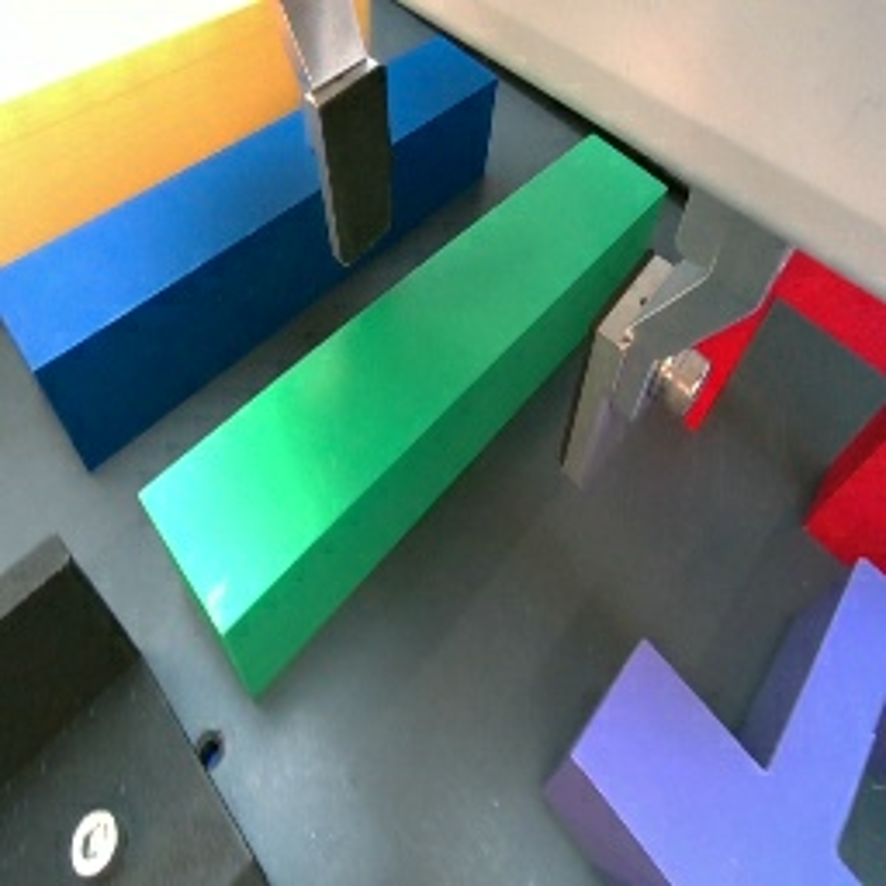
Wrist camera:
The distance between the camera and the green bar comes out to 13.2 centimetres.
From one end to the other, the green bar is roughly 19.8 centimetres.
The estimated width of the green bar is 5.5 centimetres.
